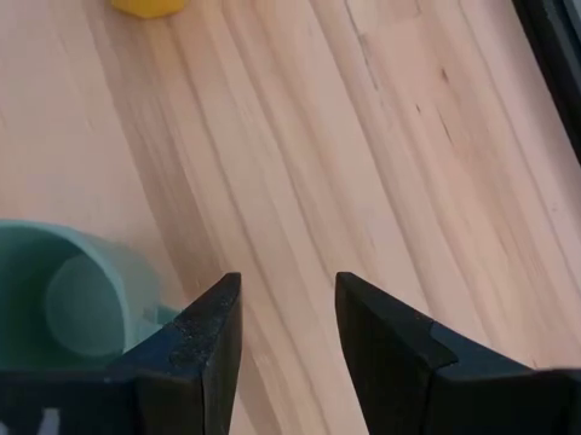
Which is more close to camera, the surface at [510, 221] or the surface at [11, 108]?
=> surface at [11, 108]
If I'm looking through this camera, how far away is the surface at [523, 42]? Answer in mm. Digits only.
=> 282
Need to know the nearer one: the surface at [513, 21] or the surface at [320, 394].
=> surface at [320, 394]
